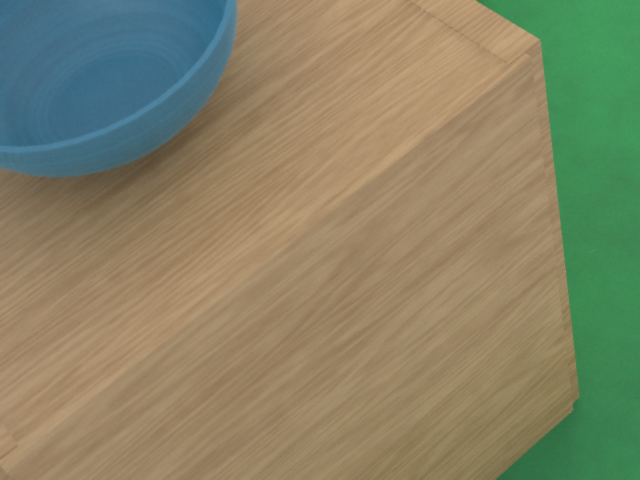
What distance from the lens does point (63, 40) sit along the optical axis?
521 mm

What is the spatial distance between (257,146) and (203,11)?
7.3cm

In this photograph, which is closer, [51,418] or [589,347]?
[51,418]

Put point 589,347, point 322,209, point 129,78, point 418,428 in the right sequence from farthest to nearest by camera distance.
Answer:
point 589,347, point 418,428, point 129,78, point 322,209

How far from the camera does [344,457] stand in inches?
21.61

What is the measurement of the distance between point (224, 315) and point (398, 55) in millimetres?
136

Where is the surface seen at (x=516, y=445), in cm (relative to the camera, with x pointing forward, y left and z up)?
(66.8, -11.5, -12.0)

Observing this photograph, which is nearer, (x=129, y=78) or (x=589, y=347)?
(x=129, y=78)

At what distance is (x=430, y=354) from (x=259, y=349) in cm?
11.8

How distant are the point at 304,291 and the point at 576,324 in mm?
322

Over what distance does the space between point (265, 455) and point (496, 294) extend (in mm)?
138

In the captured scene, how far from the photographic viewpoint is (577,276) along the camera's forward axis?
74.8 cm

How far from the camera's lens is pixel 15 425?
41.1 cm

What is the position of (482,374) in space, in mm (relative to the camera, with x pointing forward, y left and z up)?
(591, -84, -70)

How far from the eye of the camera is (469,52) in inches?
18.55

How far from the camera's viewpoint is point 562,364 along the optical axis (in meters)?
0.645

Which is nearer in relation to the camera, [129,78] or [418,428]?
[129,78]

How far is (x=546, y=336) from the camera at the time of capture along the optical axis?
2.010 feet

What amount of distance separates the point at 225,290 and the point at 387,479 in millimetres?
207

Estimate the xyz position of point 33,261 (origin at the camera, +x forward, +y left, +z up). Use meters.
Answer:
(0.457, 0.115, -0.009)

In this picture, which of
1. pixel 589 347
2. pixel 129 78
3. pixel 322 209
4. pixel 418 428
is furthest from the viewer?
pixel 589 347

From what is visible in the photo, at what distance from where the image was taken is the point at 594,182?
0.791 m

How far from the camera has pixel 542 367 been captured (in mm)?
631
